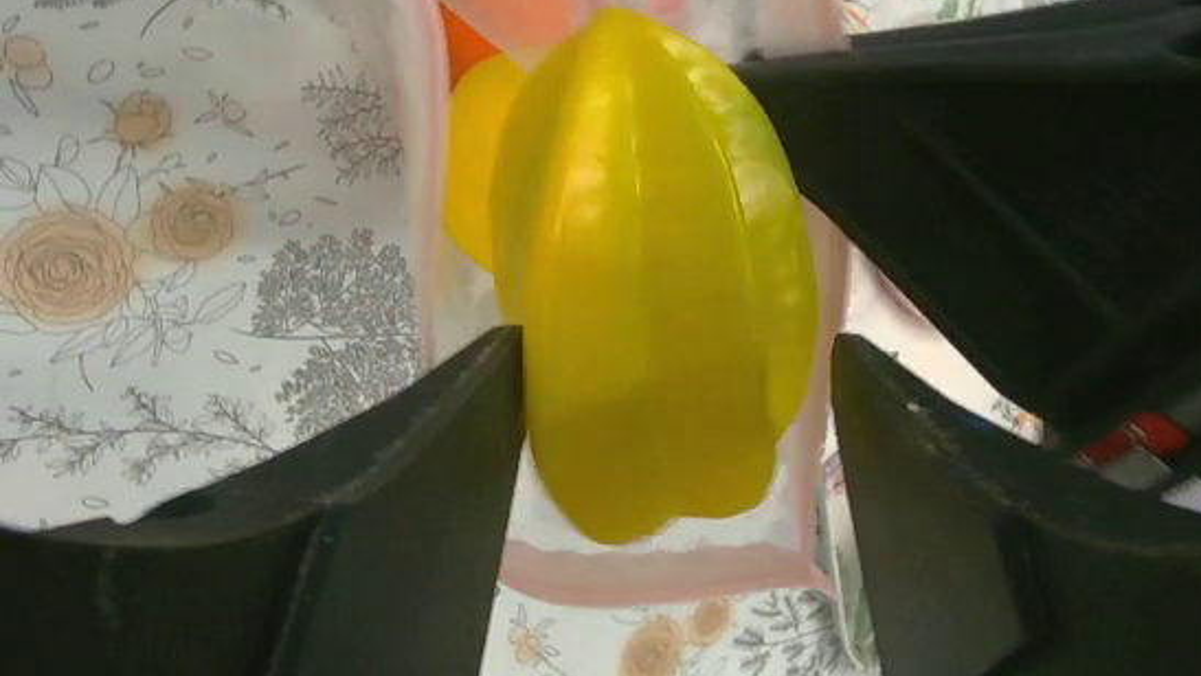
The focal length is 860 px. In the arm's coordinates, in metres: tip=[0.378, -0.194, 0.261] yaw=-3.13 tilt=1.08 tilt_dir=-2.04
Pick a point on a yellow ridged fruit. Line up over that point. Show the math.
Yellow ridged fruit: at (648, 306)
Going straight down, the gripper lands at: (677, 349)
Offset right in the image ~ -0.014 m
Offset up in the image ~ 0.008 m
Image right, in the arm's axes = (cos(yaw), sin(yaw)) = (cos(-3.13), sin(-3.13)) = (-1.000, -0.012)
Image up, in the arm's axes = (-sin(yaw), cos(yaw)) = (0.012, -1.000)
Move = offset right * image right + offset up * image up = -0.014 * (-1.000, -0.012) + 0.008 * (0.012, -1.000) = (0.014, -0.008) m
Goal = tip + move = (0.378, -0.194) + (0.014, -0.008) = (0.392, -0.202) m
Length of the move = sqrt(0.014**2 + (-0.008)**2) = 0.016 m
Lined up before the move (within 0.02 m)? 0.016 < 0.02, so yes
